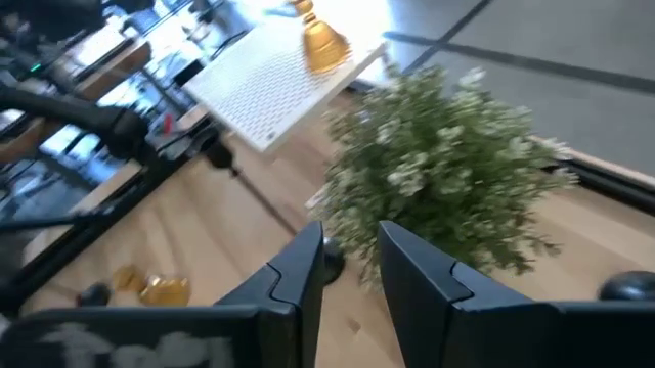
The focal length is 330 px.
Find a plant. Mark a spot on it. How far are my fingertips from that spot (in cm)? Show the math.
Where the fingertips would meet: at (358, 239), depth ≈ 10.9 cm
Plant: at (435, 172), depth ≈ 20.5 cm
Ahead = object depth - fingertip depth = 20.5 - 10.9 = 9.6 cm
Right of the fingertips ≈ 5.7 cm
Down from the fingertips ≈ -2.5 cm
Distance = √(ahead² + right² + down²) = √(9.6² + 5.7² + (-2.5)²) = 11.4 cm
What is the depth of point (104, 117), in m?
0.603
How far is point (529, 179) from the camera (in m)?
0.227
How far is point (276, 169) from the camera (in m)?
0.577
